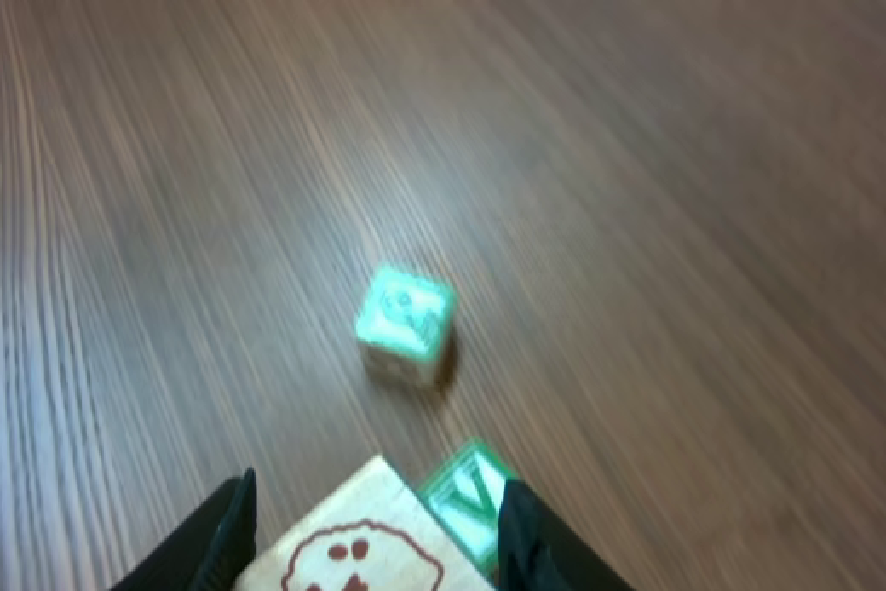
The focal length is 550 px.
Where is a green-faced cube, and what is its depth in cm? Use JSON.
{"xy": [406, 317], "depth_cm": 19.3}
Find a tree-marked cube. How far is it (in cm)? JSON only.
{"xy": [462, 493], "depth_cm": 16.9}
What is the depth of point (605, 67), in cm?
26.6
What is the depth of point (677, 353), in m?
0.211
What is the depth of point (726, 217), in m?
0.231
